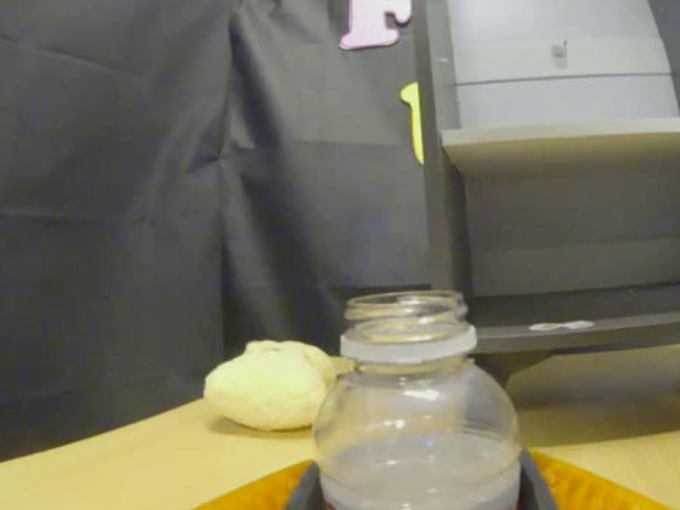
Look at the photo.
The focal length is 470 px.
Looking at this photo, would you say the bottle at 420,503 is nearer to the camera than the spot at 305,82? yes
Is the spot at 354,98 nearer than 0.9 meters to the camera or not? no
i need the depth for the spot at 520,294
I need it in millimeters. 661 millimeters
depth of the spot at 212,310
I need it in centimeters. 120.7 centimeters
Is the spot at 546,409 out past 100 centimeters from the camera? no
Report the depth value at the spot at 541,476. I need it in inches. 4.8 inches
